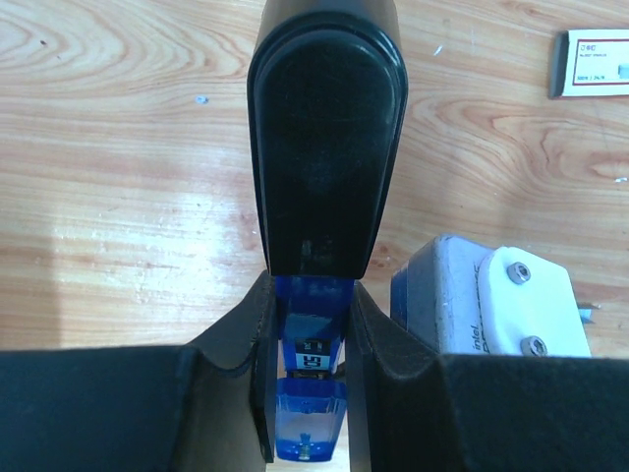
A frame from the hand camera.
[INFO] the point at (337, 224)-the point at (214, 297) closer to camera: the point at (337, 224)
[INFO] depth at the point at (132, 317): 0.252 m
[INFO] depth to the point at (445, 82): 0.240 m
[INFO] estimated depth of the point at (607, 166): 0.269 m
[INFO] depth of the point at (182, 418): 0.034 m
